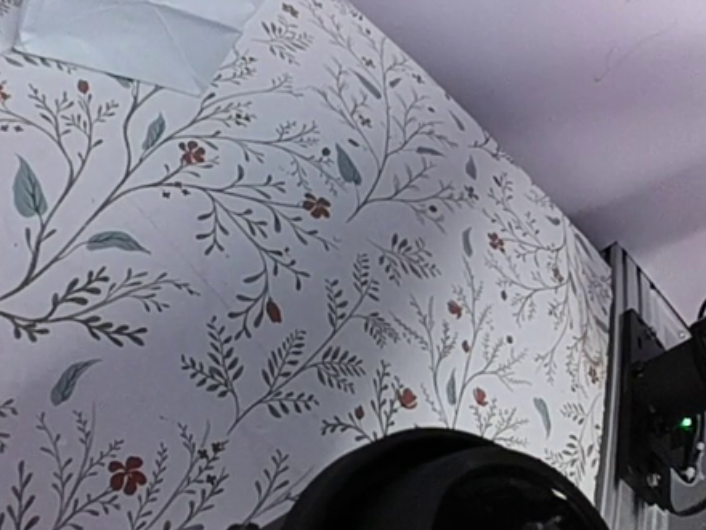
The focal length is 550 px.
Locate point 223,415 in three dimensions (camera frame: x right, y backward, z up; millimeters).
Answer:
(-51, -206, -59)

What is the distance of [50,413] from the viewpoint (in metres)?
0.17

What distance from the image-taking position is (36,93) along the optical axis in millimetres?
228

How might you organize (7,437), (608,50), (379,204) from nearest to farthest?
(7,437) → (379,204) → (608,50)

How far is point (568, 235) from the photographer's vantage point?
49.9 centimetres

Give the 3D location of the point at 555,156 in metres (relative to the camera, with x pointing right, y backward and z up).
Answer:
(0.217, -0.552, 0.117)

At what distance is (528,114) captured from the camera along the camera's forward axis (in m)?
0.53

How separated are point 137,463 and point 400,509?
12.6cm

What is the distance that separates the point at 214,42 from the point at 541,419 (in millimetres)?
293

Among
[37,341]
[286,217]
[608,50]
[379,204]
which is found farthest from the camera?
[608,50]

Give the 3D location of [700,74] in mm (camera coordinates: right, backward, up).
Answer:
(343, -446, 193)

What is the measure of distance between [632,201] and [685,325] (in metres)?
0.19

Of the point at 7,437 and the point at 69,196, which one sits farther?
the point at 69,196

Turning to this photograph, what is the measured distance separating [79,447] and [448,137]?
0.38m

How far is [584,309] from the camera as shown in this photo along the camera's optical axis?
1.442 ft

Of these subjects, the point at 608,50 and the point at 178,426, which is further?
the point at 608,50

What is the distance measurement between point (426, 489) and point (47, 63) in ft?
0.89

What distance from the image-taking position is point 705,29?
0.42m

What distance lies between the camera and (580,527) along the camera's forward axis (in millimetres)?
103

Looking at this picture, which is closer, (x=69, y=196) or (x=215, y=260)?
(x=69, y=196)

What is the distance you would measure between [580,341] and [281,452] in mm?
286

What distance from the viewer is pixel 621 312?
1.583 ft

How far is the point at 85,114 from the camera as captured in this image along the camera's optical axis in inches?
9.46
